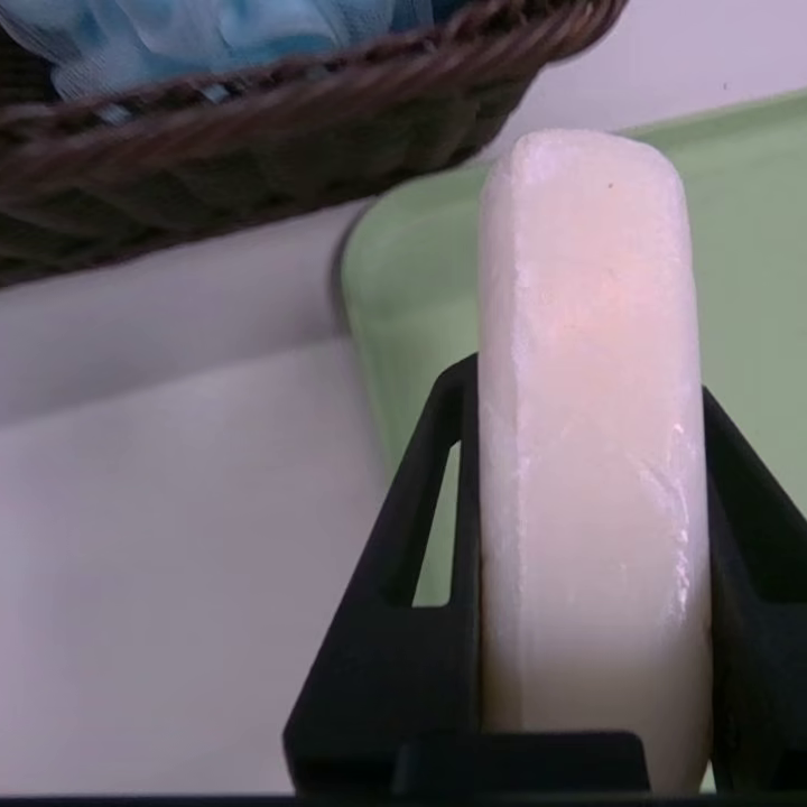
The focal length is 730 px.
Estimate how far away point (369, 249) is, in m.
0.243
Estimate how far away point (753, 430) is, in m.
0.232
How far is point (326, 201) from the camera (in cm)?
24.7
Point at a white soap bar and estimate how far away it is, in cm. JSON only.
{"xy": [592, 405], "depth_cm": 9.2}
